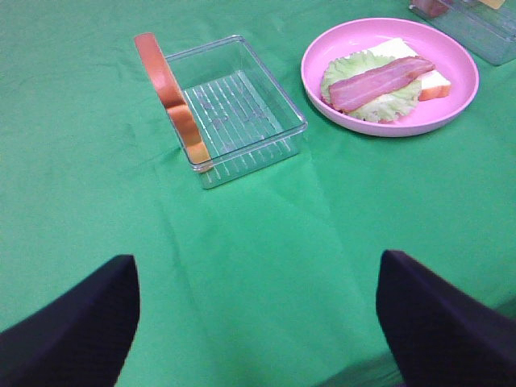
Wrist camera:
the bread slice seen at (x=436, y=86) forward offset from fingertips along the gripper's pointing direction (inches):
15.1
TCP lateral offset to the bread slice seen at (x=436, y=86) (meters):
0.222 to the right
